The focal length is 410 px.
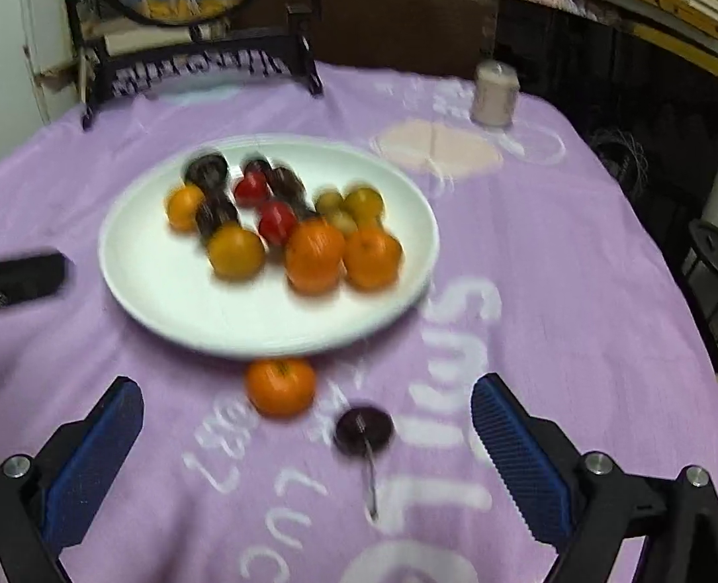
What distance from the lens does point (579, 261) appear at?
333mm

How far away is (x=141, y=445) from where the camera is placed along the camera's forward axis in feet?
0.633

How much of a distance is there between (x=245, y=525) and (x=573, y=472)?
0.534ft

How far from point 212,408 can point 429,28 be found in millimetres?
1246

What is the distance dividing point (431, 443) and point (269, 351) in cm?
10.3

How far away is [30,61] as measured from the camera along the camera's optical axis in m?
0.939

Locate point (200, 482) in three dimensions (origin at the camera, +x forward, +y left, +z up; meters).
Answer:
(0.185, 0.080, -0.102)

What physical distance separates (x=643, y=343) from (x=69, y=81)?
1858mm

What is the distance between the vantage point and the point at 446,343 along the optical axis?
26.6 centimetres

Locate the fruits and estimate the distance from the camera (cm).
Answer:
[316, 247], 25.7 cm

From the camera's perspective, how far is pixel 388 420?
20.4cm

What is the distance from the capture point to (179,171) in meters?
0.342

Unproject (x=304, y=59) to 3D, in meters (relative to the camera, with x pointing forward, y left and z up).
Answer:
(0.584, 0.082, 0.378)

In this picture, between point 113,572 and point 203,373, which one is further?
point 203,373

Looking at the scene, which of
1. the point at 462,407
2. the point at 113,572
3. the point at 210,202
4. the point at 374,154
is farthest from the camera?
the point at 374,154

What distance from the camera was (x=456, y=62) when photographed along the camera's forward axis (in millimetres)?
1107

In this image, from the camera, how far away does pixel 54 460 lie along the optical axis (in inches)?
2.44

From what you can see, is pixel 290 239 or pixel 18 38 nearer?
pixel 290 239
